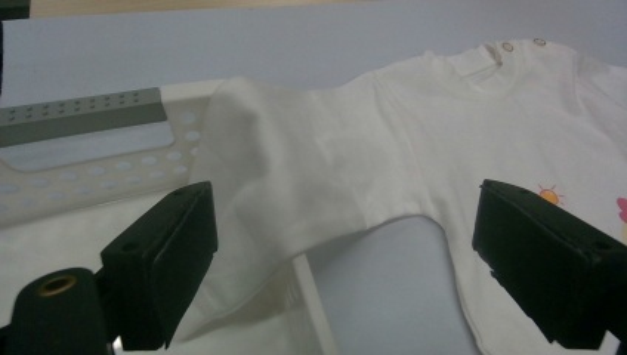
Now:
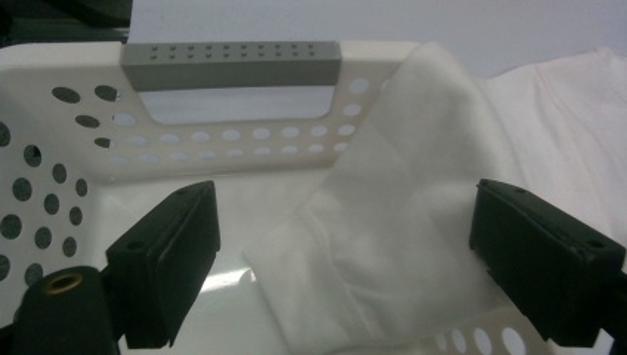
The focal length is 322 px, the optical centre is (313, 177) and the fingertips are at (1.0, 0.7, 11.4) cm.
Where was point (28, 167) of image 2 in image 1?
out of view
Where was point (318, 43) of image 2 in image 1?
[142, 91]
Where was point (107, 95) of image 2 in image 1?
out of view
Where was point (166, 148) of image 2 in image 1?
[38, 191]
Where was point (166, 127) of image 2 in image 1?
[30, 174]
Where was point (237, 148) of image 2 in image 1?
[107, 180]
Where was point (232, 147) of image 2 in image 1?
[102, 180]
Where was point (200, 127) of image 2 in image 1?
[63, 169]
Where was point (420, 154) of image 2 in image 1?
[235, 164]
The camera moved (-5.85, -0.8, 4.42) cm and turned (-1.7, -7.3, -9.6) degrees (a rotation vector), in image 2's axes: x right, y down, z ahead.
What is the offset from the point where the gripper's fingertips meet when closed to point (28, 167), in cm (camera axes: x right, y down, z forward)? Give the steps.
Match in image 1: out of view, so can't triangulate
Depth ≈ 11.9 cm
Right of the camera ≈ -10.7 cm
Down from the camera ≈ -0.4 cm
Offset = (right, down, depth) − fingertips = (-10.7, -0.4, 11.9) − (1.0, 0.7, 11.4) = (-11.7, -1.1, 0.5) cm
Between the fingers? no
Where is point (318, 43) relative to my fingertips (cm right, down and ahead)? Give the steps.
Match in image 1: (142, 91)
Lens distortion: small
Without the rotation = (142, 91) rotated by (1.7, 7.3, 9.6) degrees = (206, 63)
Parallax in x = 206 − 318 = -112 px
Pixels from centre = 206 − 313 = -107 px
Depth = (focal length × move right − pixels from centre × move ahead) ÷ parallax = (322 × (-5.85) − (-107) × 4.42) ÷ (-112) = (-1883.7 − (-472.94)) ÷ (-112) = -1410.76 ÷ (-112) = 12.6 cm
Right of the camera = (x − centre x) × depth ÷ focal length = (318 − 313) × 12.6 ÷ 322 = 0.2 cm
Down from the camera = (y − centre y) × depth ÷ focal length = (43 − 177) × 12.6 ÷ 322 = -5.2 cm
Offset = (right, down, depth) − fingertips = (0.2, -5.2, 12.6) − (1.0, 0.7, 11.4) = (-0.8, -5.9, 1.2) cm
Between the fingers? no
